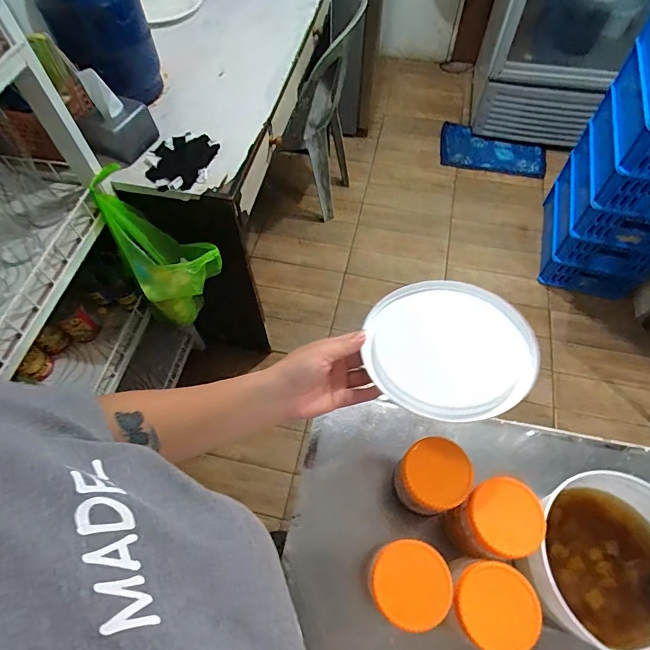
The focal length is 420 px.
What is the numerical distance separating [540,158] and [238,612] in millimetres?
2389

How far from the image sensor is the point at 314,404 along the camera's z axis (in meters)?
0.424

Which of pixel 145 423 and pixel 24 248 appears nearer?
pixel 145 423

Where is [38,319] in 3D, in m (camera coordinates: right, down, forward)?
(-0.522, -0.010, 0.764)

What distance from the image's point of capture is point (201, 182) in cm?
89.0

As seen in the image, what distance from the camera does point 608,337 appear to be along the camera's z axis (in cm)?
157.8

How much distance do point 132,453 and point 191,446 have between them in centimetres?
13.6

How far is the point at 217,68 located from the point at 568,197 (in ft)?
4.785

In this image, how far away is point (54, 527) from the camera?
202 millimetres

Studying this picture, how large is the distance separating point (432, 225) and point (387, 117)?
0.648 metres

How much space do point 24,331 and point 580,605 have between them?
91.2cm

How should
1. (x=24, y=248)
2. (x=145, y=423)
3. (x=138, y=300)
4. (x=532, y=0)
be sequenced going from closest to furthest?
(x=145, y=423), (x=24, y=248), (x=138, y=300), (x=532, y=0)

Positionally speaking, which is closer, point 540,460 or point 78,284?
point 540,460

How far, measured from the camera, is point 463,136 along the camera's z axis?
2138mm

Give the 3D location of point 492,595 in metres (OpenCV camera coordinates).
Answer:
(0.150, 0.243, 0.376)

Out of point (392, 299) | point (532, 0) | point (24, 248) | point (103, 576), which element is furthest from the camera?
point (532, 0)

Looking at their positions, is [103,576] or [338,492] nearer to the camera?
[103,576]

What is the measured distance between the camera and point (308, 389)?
1.368 ft

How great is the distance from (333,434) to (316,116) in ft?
4.219

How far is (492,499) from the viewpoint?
0.418m

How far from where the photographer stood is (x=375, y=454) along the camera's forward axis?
57.5cm

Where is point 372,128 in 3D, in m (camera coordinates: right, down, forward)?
(0.236, -0.984, 2.092)

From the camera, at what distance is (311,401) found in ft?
1.383
